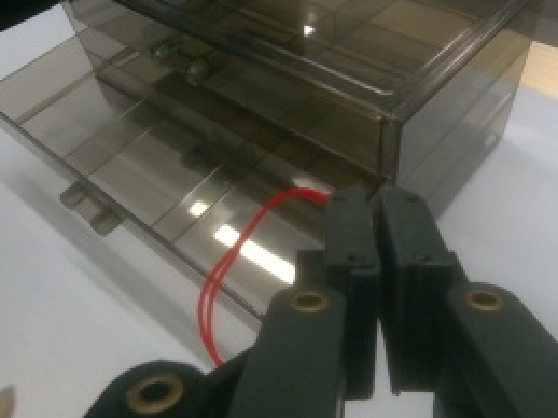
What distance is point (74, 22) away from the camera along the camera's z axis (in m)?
0.289

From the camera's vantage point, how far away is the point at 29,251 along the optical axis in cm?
27.5

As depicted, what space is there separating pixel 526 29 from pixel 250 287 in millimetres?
187

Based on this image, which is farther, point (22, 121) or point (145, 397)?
point (22, 121)

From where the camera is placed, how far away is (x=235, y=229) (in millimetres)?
263

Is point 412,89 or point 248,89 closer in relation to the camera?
point 412,89

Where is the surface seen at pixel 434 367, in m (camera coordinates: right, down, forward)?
(0.026, 0.026, 0.076)

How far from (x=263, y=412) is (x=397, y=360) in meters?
0.035

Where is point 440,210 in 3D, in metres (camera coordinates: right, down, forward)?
(0.088, 0.001, 0.248)

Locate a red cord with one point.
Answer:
(227, 261)

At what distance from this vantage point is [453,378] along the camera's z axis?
69 mm

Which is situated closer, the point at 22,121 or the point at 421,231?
the point at 421,231

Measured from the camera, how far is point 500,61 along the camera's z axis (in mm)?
205

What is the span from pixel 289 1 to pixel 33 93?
16.0 cm

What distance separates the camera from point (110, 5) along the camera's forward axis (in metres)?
0.245

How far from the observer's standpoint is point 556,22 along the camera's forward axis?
1.483 metres

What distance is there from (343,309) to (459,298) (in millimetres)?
17

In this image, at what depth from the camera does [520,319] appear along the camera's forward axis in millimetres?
62
